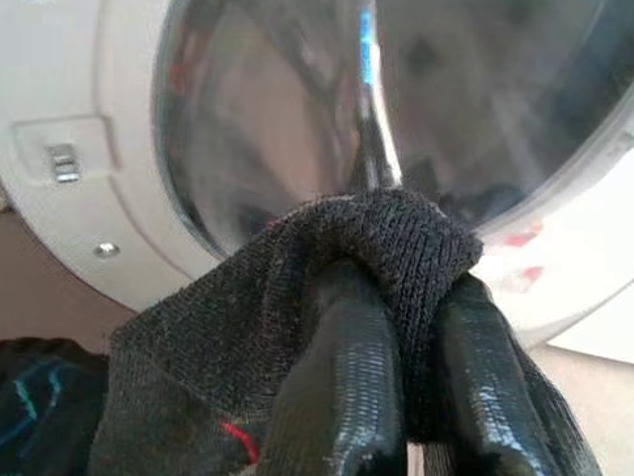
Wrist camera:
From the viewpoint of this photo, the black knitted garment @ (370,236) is 3.2 inches away.
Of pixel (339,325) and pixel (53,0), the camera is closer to pixel (339,325).
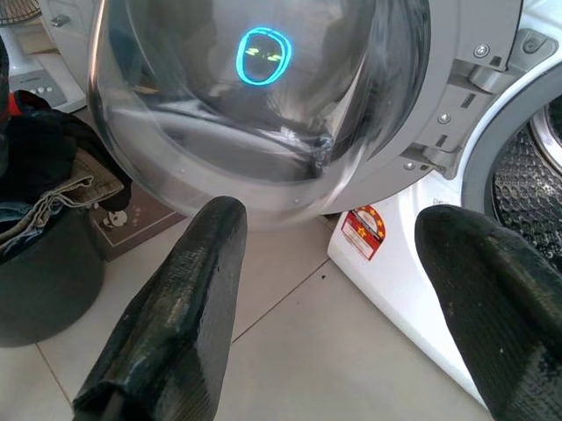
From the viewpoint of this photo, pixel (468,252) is 2.9 inches away.
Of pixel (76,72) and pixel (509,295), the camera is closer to pixel (509,295).
